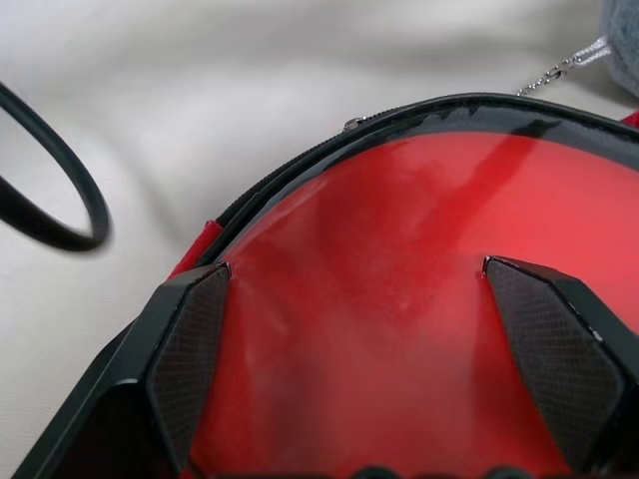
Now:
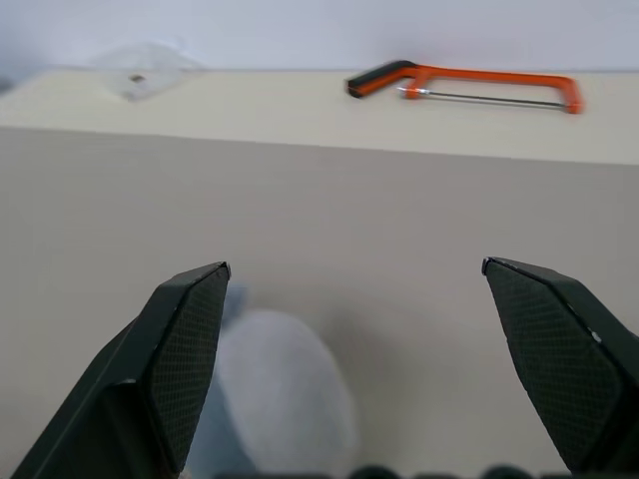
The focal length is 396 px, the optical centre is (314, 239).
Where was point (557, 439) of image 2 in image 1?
on the gripper
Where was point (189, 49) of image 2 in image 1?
out of view
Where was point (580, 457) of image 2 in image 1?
on the gripper
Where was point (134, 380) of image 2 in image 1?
on the gripper
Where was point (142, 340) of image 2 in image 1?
on the gripper
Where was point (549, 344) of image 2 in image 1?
on the gripper
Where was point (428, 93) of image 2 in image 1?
out of view
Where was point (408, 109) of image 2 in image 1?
out of view
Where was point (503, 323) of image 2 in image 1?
on the gripper
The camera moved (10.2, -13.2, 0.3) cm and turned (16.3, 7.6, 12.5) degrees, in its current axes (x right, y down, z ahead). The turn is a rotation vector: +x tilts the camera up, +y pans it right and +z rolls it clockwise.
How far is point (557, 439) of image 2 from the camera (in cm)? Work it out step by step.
Match in image 1: it moves with the camera, so can't triangulate
Depth ≈ 7.4 cm
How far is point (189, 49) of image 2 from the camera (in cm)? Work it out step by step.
Match in image 1: out of view, so can't triangulate
Depth ≈ 61.5 cm
